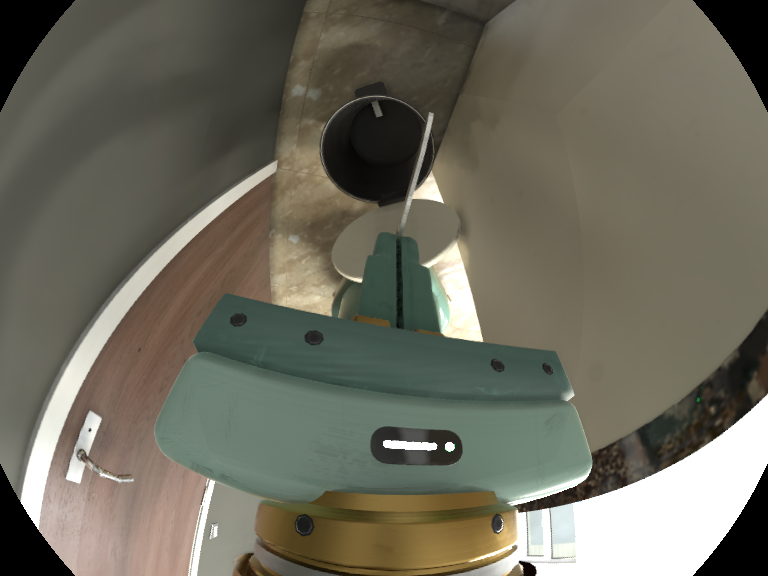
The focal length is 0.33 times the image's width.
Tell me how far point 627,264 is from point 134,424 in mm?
788

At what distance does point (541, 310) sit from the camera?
0.19 metres

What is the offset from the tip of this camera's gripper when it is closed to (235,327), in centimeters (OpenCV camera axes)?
(-4.3, 3.3, -9.5)

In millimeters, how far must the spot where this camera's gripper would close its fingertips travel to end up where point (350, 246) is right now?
336

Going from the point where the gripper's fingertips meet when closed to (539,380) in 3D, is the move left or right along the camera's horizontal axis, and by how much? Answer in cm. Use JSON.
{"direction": "right", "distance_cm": 4.0}

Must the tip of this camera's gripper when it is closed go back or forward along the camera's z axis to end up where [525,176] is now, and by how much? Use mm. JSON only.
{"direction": "forward", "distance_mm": 99}

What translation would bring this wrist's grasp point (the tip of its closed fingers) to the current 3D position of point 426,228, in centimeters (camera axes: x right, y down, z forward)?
(6.9, -8.2, 28.6)

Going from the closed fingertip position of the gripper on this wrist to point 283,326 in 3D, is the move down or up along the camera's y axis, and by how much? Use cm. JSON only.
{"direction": "down", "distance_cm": 3.3}

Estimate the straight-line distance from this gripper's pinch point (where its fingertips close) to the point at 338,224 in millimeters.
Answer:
887

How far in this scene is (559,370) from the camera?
0.07 metres

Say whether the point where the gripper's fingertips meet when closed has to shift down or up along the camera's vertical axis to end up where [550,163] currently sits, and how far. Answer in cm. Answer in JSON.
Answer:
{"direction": "up", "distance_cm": 10.6}

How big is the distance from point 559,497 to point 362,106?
87.9 cm

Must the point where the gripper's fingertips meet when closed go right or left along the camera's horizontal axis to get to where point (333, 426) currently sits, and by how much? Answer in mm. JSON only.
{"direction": "left", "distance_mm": 16}

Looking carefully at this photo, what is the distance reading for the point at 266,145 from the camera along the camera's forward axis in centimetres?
70.2

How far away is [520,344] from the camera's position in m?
0.21

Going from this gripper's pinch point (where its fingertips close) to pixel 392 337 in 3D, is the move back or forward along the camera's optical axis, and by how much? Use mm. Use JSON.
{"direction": "back", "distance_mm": 85}

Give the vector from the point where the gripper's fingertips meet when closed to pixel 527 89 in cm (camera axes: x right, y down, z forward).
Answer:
(20.1, -26.3, 9.5)

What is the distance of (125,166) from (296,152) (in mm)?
655

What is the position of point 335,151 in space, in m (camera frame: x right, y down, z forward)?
(-0.124, -0.348, 0.577)

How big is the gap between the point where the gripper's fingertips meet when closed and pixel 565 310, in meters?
0.14
